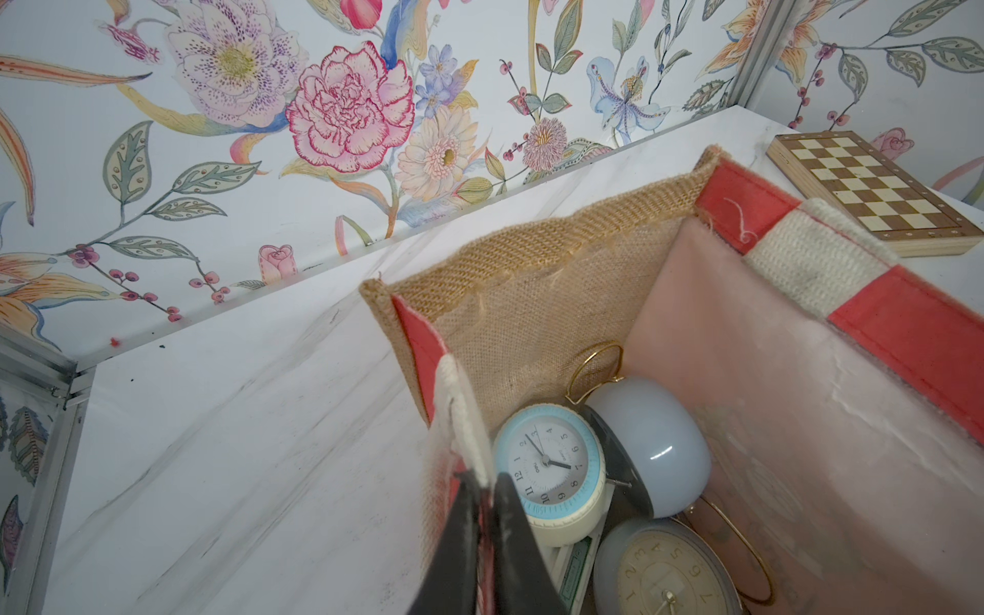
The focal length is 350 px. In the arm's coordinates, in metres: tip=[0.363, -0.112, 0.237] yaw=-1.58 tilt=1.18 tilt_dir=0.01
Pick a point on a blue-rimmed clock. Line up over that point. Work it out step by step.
Blue-rimmed clock: at (555, 464)
Where the gripper would land: (488, 495)
Gap right in the picture ≈ 0.039 m
Gap up in the picture ≈ 0.052 m
Picture right, in the arm's axes = (cos(yaw), sin(yaw)) = (cos(-1.58), sin(-1.58)) = (-0.009, -1.000)
Picture up, in the arm's axes = (-sin(yaw), cos(yaw)) = (1.000, -0.009)
Move = gap right * picture right + gap up * picture up = 0.039 * (-0.009, -1.000) + 0.052 * (1.000, -0.009) = (0.052, -0.039) m
Target = tip + move = (0.363, -0.112) + (0.052, -0.039) = (0.415, -0.151) m
Distance to move = sqrt(0.052^2 + (-0.039)^2) = 0.065 m
Lined up before moving (within 0.02 m)? 0.065 >= 0.02, so no
